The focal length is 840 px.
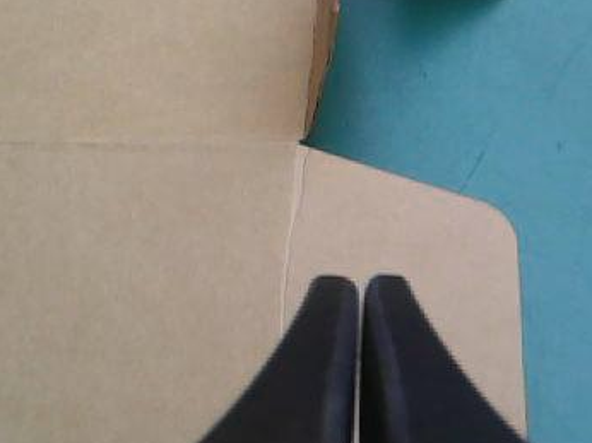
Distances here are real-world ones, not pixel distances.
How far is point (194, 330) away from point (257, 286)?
3.2cm

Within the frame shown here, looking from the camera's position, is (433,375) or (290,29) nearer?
(433,375)

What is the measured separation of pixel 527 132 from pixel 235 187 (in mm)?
138

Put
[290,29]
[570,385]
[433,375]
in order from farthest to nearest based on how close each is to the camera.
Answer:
[290,29], [570,385], [433,375]

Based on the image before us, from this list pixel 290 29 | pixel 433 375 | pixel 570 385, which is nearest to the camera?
pixel 433 375

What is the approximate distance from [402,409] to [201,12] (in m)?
0.376

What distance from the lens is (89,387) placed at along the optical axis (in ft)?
1.207

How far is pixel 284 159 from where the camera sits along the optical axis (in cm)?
39.4

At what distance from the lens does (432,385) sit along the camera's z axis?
0.297 ft

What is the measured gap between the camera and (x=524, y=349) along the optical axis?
350 millimetres

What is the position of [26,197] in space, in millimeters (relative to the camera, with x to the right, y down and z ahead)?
(-125, -12, 406)

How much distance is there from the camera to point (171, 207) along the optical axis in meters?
0.393

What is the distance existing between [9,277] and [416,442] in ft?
1.117

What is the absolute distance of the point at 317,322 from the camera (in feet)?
0.341

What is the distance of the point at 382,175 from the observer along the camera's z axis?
1.260 feet

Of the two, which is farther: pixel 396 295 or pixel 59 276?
pixel 59 276

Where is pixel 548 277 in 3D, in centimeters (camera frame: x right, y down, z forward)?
(10.7, 2.4, 35.9)

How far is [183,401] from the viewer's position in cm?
36.0

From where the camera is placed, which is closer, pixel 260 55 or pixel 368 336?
pixel 368 336

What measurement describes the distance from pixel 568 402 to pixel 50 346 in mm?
215

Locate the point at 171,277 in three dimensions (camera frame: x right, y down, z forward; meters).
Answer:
(-0.054, 0.024, 0.380)

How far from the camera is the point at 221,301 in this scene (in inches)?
14.68

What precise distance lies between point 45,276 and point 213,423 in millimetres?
102
